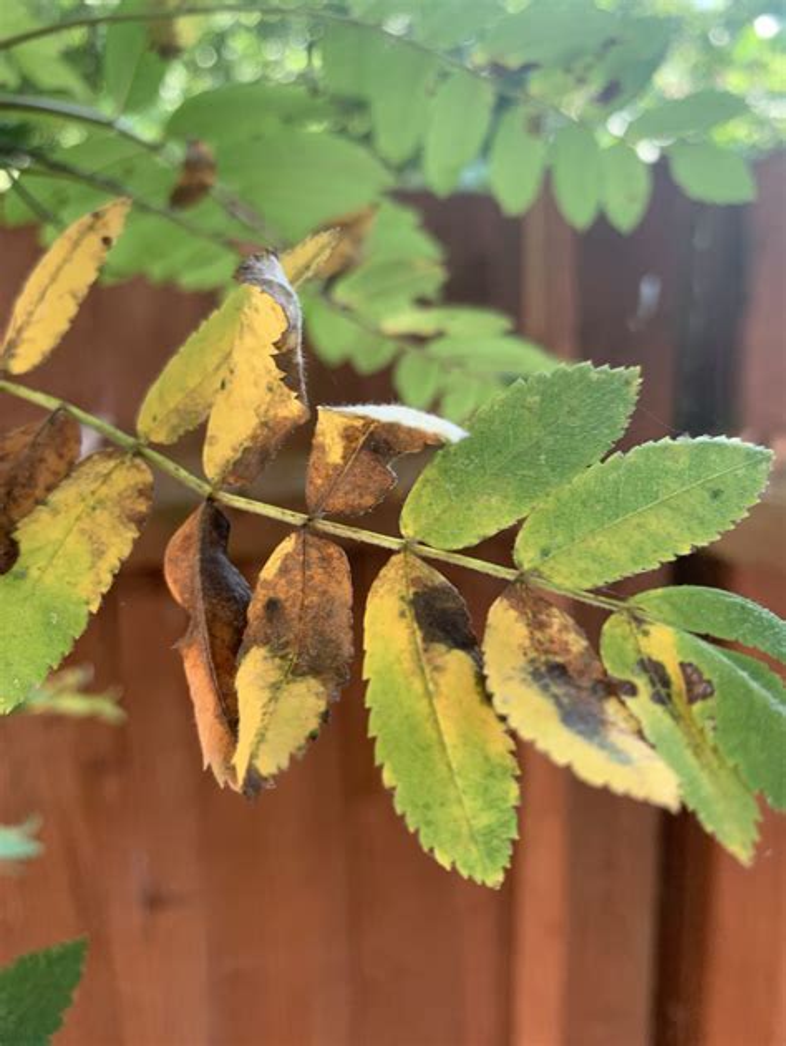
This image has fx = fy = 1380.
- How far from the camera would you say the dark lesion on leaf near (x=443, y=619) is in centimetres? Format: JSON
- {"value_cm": 18.6}
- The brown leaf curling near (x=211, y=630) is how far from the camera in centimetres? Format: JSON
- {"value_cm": 19.0}
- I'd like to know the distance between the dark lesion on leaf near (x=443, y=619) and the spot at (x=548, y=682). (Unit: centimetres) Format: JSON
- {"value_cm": 1.8}
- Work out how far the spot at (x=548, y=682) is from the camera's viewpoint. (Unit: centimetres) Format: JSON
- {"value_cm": 17.7}
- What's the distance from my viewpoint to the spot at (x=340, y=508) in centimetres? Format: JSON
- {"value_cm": 19.2}
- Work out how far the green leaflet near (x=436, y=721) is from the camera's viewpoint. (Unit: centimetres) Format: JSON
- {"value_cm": 18.0}
